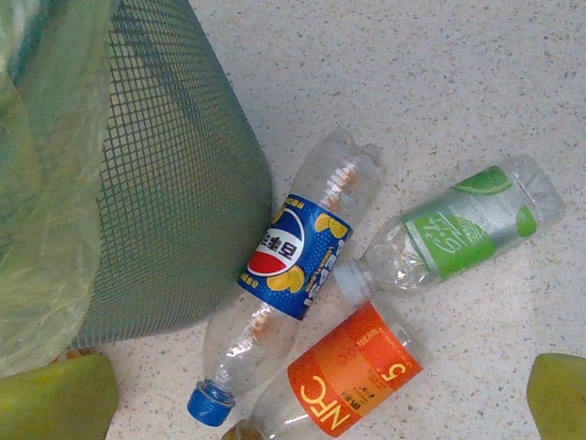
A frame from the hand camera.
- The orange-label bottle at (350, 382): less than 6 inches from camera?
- No
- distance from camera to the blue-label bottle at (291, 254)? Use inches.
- Approx. 11.4 inches
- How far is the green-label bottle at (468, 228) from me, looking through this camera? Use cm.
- Approx. 27.2 centimeters
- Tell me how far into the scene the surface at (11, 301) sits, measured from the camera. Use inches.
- Approx. 4.7 inches
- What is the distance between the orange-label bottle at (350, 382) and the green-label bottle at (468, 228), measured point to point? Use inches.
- Approx. 5.0 inches
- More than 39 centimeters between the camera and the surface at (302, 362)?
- No
